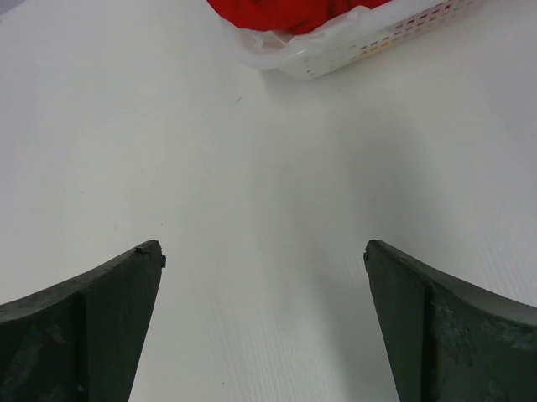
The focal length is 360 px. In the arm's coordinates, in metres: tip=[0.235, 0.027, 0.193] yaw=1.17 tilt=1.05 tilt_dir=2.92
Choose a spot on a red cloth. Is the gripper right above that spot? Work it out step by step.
Red cloth: pixel (292, 16)
Where the gripper would land: (331, 257)
Offset right in the picture ≈ -0.008 m
Offset up in the picture ≈ 0.170 m
Picture right, in the arm's axes = (cos(yaw), sin(yaw)) = (cos(1.17), sin(1.17)) = (0.390, 0.921)
Picture up, in the arm's axes = (-sin(yaw), cos(yaw)) = (-0.921, 0.390)
Move = offset right * picture right + offset up * picture up = -0.008 * (0.390, 0.921) + 0.170 * (-0.921, 0.390) = (-0.160, 0.059) m
Target = tip + move = (0.235, 0.027) + (-0.160, 0.059) = (0.075, 0.086) m
Distance to move = sqrt((-0.160)^2 + 0.059^2) = 0.171 m
Lined up (within 0.02 m)? 0.171 >= 0.02, so no
